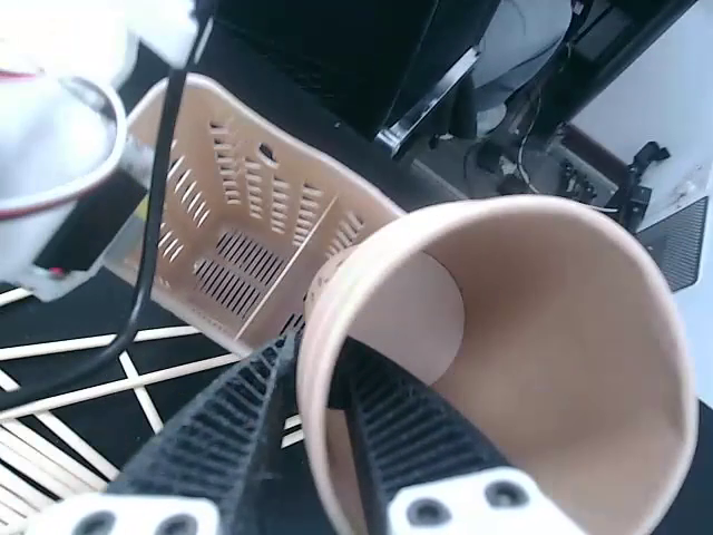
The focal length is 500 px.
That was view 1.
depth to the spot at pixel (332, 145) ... 41.0 centimeters
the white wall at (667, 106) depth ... 146.3 centimeters
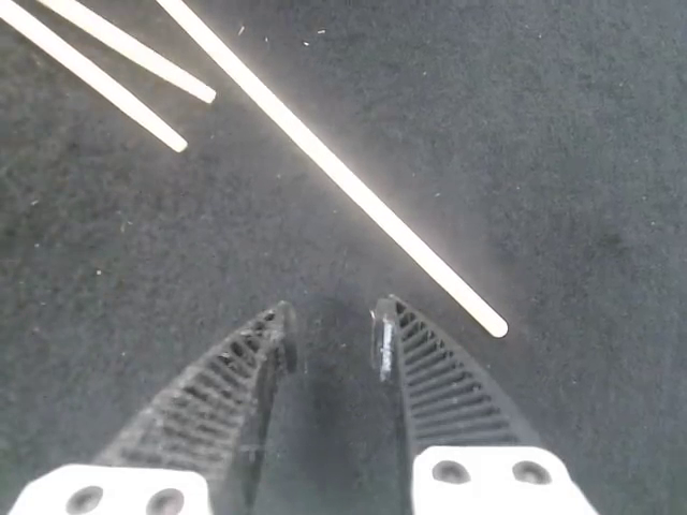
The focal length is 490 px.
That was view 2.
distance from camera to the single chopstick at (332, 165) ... 16.1 centimeters
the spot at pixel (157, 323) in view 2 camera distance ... 14.1 centimeters
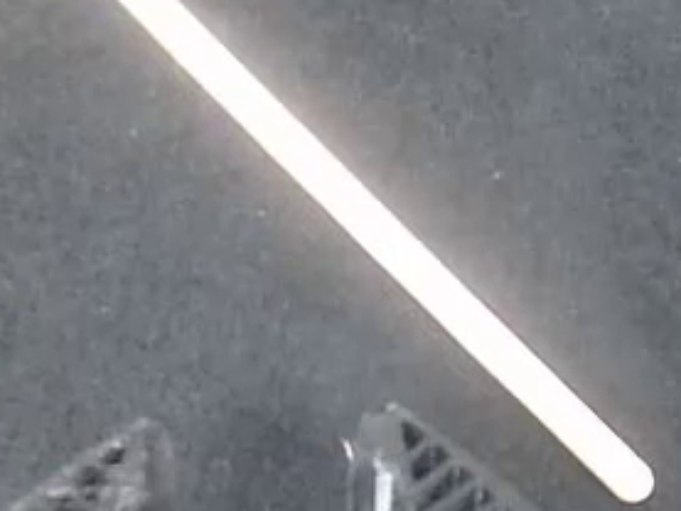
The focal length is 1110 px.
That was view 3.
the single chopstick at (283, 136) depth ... 16.1 centimeters
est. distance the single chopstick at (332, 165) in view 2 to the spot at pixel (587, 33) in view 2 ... 11.9 centimeters
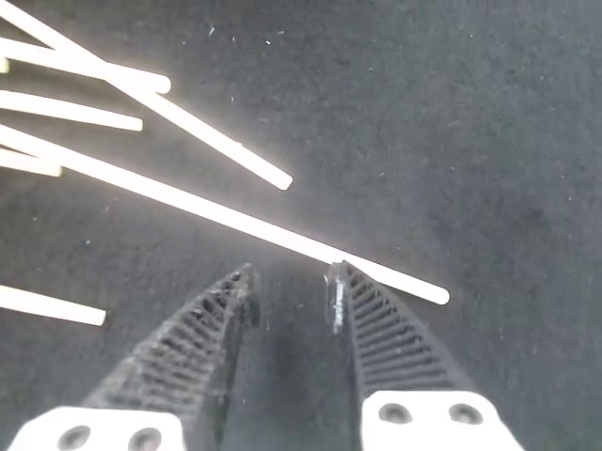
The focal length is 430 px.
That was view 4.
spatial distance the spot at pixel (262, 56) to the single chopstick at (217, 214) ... 6.5 centimeters
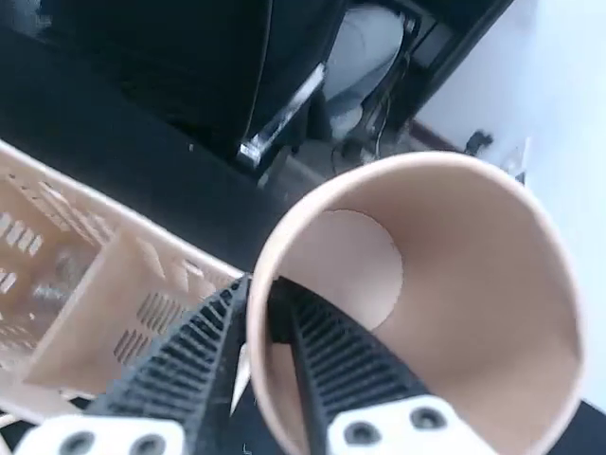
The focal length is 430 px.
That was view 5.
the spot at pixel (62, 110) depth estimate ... 36.5 centimeters
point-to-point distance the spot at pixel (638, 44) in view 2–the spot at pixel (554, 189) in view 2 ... 7.7 centimeters
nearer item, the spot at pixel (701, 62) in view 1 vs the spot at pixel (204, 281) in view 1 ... The spot at pixel (204, 281) in view 1
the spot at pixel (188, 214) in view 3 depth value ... 15.5 centimeters
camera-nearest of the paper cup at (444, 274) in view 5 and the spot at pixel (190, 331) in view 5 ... The spot at pixel (190, 331) in view 5
